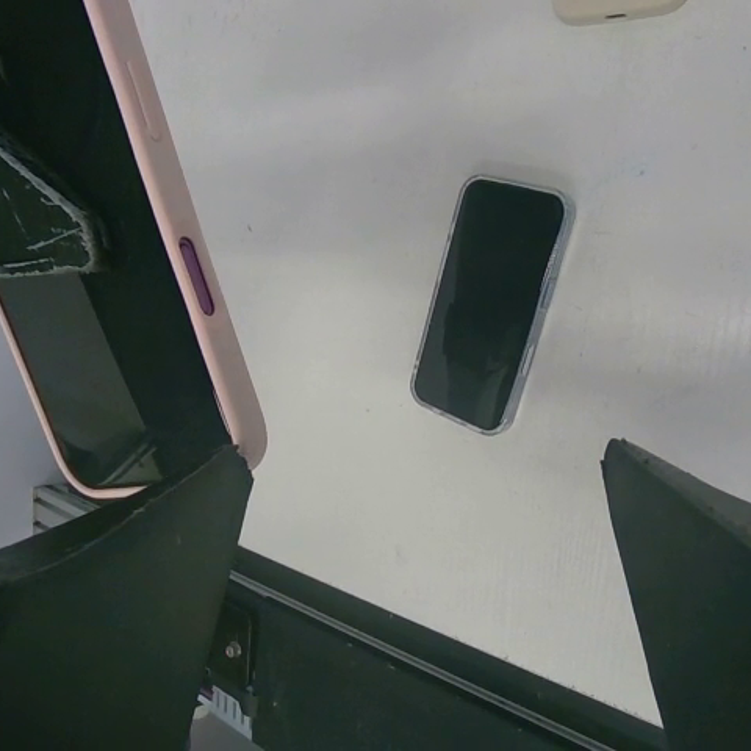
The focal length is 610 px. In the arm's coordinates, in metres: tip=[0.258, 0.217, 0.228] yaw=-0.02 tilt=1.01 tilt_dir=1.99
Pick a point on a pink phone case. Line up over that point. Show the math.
Pink phone case: pixel (176, 238)
Going straight down, the gripper lands at: (653, 412)
Error right in the image ≈ -0.041 m
Error up in the image ≈ 0.051 m
Image right, in the arm's axes = (cos(yaw), sin(yaw)) = (cos(-0.02), sin(-0.02)) = (1.000, -0.020)
Image up, in the arm's axes = (-sin(yaw), cos(yaw)) = (0.020, 1.000)
Move = error right × image right + error up × image up = -0.041 × (1.000, -0.020) + 0.051 × (0.020, 1.000) = (-0.040, 0.052) m
Target = tip + move = (0.258, 0.217) + (-0.040, 0.052) = (0.218, 0.269) m
Distance to move = √((-0.040)² + 0.052²) = 0.066 m
Lined up already (within 0.02 m)? 0.066 ≥ 0.02, so no
